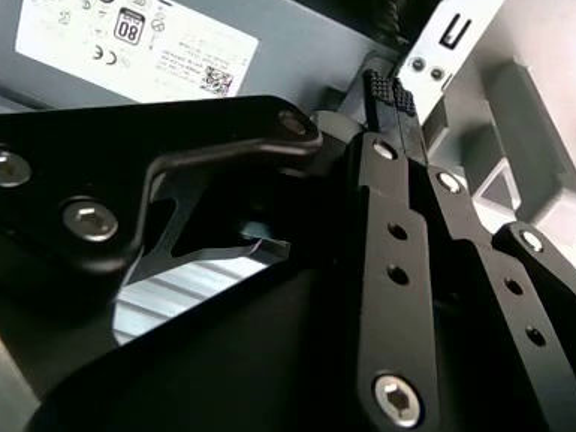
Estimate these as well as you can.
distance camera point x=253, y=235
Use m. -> 0.113 meters
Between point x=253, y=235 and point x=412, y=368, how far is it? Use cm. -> 5.0 centimeters
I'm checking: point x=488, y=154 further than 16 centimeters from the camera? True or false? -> True
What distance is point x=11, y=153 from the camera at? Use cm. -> 8.0 centimeters
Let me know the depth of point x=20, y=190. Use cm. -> 7.5 centimeters
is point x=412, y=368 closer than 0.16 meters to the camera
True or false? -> True
